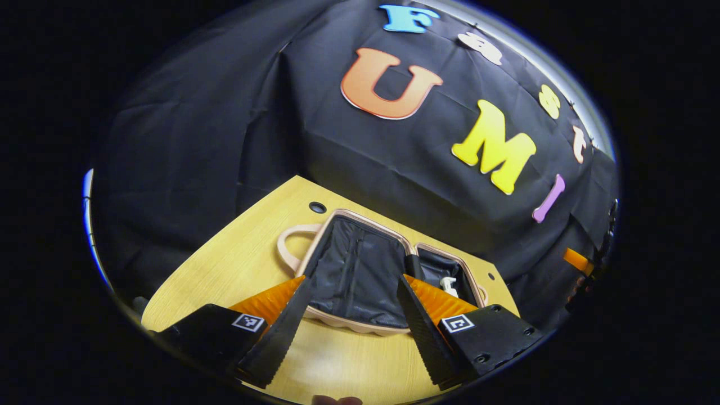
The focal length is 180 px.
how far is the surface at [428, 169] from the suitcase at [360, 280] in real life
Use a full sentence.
The suitcase at [360, 280] and the surface at [428, 169] are 455 mm apart.
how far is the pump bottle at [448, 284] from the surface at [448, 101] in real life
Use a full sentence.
The surface at [448, 101] and the pump bottle at [448, 284] are 638 mm apart.
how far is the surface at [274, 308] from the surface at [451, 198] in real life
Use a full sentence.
The surface at [451, 198] and the surface at [274, 308] are 649 mm apart.
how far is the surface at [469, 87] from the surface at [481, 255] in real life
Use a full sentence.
The surface at [481, 255] and the surface at [469, 87] are 852 mm apart.
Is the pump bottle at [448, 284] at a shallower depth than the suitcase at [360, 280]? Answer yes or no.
No
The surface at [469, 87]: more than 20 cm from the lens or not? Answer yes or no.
Yes
